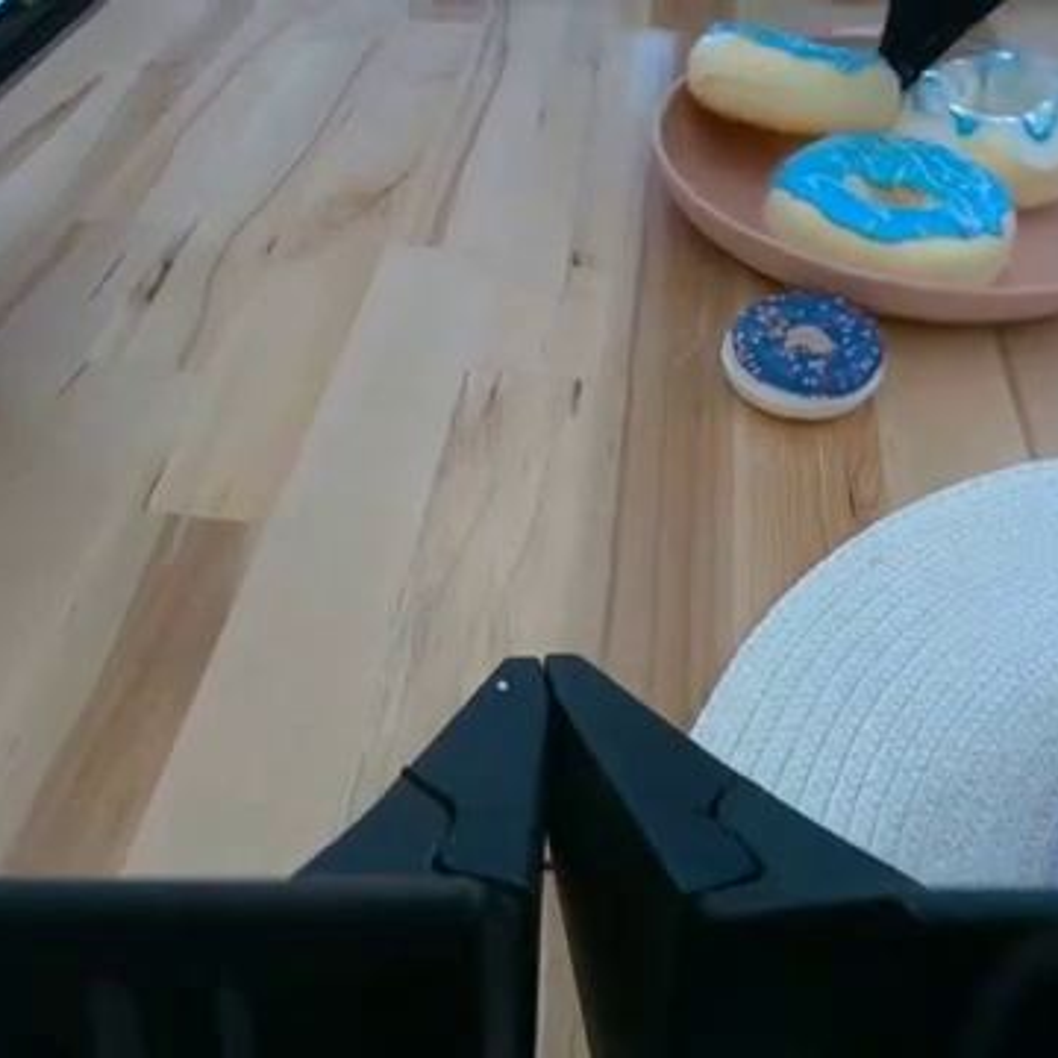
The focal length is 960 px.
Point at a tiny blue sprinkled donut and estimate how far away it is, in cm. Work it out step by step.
Location: (803, 351)
Endpoints: (721, 357), (883, 357)
Apparent size = 883 − 721 = 162 px
True size ≈ 4.9 cm
Distance = focal length × true size / apparent size = 960 × 4.9 / 162 = 29.0 cm
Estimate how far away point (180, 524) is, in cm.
27.2
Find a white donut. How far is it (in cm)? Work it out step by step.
Location: (797, 86)
Endpoints: (688, 61), (897, 107)
Apparent size = √((897 − 688)² + (107 − 61)²) = 214 px
True size ≈ 8.1 cm
Distance = focal length × true size / apparent size = 960 × 8.1 / 214 = 36.3 cm
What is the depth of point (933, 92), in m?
0.357
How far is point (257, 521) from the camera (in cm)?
27.2
